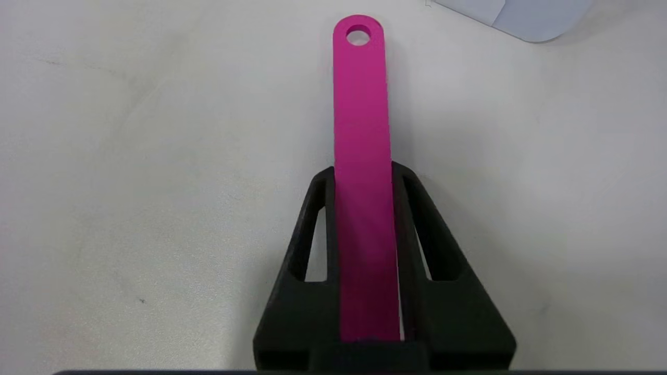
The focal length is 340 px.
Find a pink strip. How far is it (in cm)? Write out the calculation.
Location: (360, 104)
Edge pixels: (334, 179), (392, 177)
Size in pixels = √((392 − 334)² + (179 − 177)²) = 58 px
Real size ≈ 2.0 cm
Distance = focal length × real size / size in pixels = 340 × 2.0 / 58 = 11.7 cm
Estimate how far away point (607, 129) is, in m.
0.14
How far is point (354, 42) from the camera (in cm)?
14.0
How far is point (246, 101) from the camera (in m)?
0.14
